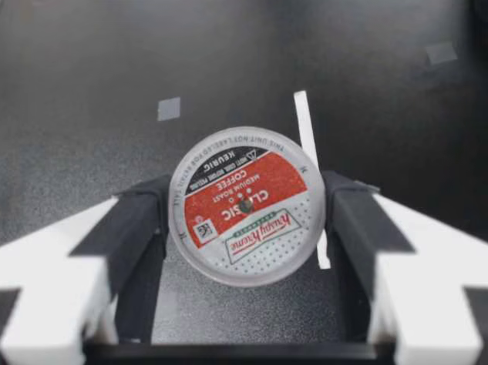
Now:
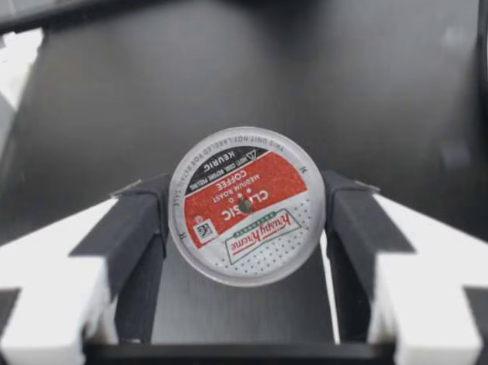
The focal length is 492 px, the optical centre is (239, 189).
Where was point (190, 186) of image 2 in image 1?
moved
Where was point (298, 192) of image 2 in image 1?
moved
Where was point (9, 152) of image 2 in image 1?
out of view
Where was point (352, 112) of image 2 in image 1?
[336, 15]
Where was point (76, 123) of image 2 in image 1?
[47, 36]
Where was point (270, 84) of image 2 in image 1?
out of view
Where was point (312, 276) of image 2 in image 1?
hidden
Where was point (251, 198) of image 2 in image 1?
moved
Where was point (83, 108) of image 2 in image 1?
[54, 21]
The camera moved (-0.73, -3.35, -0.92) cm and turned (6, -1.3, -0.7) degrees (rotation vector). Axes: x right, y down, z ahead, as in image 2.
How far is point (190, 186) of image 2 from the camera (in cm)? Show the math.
Match in image 1: it moved, so can't triangulate
Depth by eye ≈ 12.1 cm
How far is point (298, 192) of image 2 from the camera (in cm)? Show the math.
Match in image 1: it moved, so can't triangulate
Depth by eye ≈ 11.7 cm
